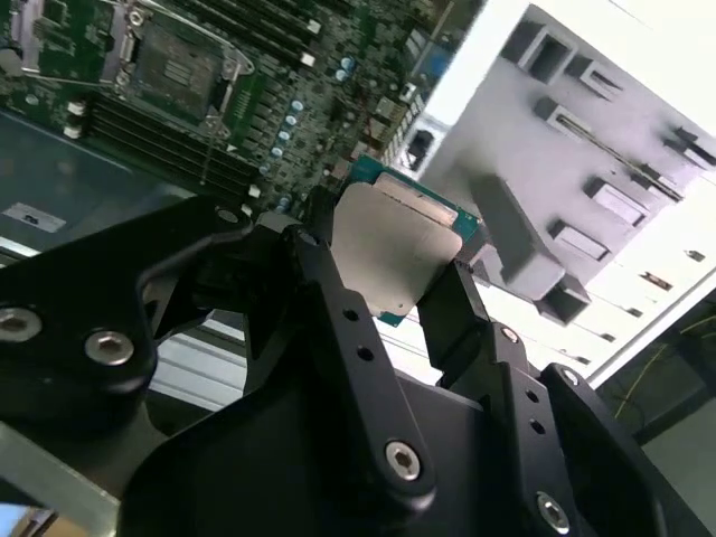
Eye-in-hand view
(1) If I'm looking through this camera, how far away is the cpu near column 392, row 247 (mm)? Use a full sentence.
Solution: Relative to the camera, the cpu near column 392, row 247 sits at a depth of 147 millimetres.
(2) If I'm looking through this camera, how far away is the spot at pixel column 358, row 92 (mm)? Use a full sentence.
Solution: Relative to the camera, the spot at pixel column 358, row 92 sits at a depth of 340 millimetres.
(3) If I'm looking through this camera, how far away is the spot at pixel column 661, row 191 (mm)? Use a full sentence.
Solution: Relative to the camera, the spot at pixel column 661, row 191 sits at a depth of 366 millimetres.
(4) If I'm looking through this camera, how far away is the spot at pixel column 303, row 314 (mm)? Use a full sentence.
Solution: Relative to the camera, the spot at pixel column 303, row 314 sits at a depth of 91 millimetres.
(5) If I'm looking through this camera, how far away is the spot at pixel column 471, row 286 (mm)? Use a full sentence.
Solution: Relative to the camera, the spot at pixel column 471, row 286 sits at a depth of 143 millimetres.
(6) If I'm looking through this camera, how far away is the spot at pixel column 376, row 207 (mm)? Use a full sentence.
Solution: Relative to the camera, the spot at pixel column 376, row 207 sits at a depth of 139 millimetres.
